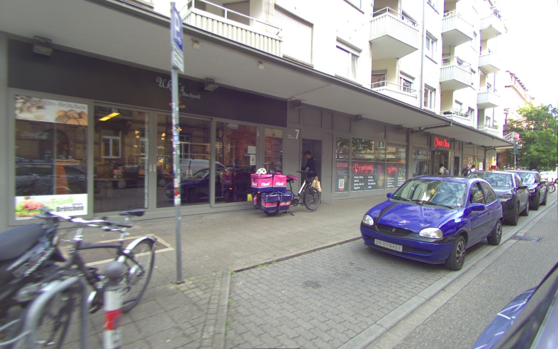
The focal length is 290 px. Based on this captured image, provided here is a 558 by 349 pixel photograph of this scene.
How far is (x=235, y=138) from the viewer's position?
39.2 ft

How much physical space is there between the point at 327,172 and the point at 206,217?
5217mm

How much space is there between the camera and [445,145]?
1835cm

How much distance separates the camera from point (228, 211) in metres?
7.93

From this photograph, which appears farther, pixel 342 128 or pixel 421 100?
pixel 421 100

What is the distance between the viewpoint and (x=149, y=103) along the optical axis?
6426 millimetres

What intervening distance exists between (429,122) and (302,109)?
26.8 feet

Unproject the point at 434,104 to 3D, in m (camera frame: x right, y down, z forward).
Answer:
(9.15, -3.69, 16.64)

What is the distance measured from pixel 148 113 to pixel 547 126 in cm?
6133

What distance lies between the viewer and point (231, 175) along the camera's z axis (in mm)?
8570

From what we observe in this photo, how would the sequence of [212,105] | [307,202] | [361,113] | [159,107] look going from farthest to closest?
[361,113]
[307,202]
[212,105]
[159,107]

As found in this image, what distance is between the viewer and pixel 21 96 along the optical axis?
503cm

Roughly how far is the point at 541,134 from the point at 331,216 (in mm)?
52483

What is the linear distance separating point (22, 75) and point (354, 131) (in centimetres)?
1031

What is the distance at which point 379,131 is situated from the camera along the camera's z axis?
1321cm

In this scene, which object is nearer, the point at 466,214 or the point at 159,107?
the point at 466,214

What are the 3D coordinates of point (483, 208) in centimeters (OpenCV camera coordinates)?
(353, 60, 490)

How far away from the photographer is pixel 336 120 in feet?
36.4

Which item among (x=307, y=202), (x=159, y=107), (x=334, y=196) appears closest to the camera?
(x=159, y=107)

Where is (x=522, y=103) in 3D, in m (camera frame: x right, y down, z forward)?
(42.25, -11.10, 49.39)

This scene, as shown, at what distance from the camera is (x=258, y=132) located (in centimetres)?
850

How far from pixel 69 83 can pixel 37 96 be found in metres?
0.57

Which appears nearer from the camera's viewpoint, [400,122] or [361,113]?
[361,113]
